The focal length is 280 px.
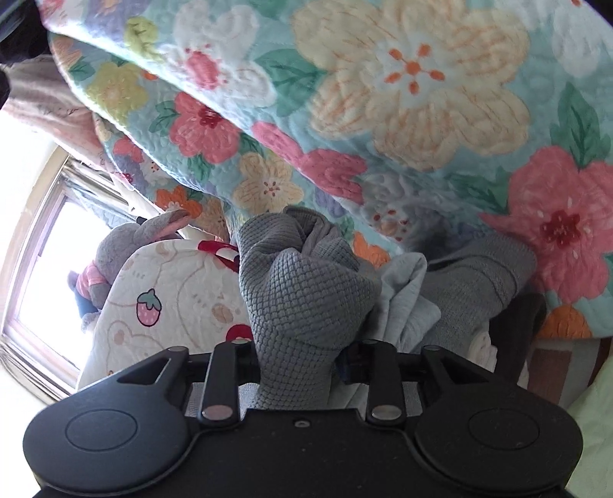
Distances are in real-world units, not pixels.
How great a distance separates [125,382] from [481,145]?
9.54 inches

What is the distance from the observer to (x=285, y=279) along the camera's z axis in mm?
94

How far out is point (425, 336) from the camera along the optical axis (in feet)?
0.59

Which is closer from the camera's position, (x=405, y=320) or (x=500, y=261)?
(x=405, y=320)

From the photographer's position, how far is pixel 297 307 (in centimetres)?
9.1

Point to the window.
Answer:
(58, 268)

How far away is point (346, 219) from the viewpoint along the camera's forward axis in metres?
0.47

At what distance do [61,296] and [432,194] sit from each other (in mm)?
2644

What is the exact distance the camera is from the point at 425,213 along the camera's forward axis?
291mm

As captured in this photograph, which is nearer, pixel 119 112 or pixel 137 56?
pixel 137 56

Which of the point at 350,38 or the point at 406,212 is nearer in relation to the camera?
the point at 350,38

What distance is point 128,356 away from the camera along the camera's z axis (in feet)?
1.72

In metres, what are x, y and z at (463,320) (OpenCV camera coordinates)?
(0.121, 0.044, 0.184)

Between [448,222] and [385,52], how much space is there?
0.19 m

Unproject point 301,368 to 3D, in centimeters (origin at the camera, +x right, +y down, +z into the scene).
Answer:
(0.0, 3.8, 9.5)

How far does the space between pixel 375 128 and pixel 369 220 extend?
0.14 meters

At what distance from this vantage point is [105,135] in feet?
2.04

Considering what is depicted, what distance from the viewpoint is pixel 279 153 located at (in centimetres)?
26.4
